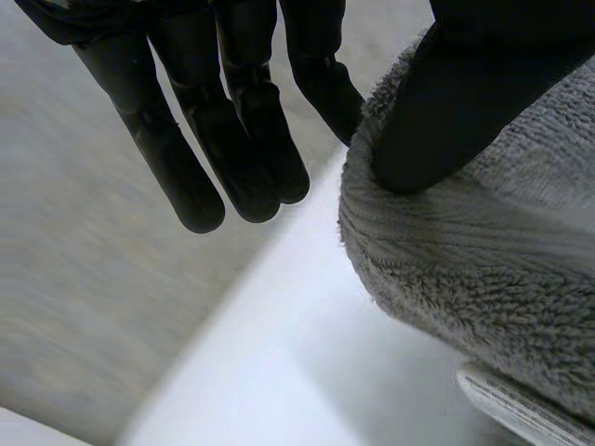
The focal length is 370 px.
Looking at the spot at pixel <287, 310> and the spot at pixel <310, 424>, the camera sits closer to the spot at pixel <310, 424>.
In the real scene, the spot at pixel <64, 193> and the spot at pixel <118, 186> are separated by 7 cm, point to point.
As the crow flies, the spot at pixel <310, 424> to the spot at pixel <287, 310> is 15 cm.
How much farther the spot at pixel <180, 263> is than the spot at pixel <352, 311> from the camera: 22 cm.
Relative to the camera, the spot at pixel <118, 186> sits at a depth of 51 cm.
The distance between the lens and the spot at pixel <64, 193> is 49 cm.
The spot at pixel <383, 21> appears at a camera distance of 65 cm.
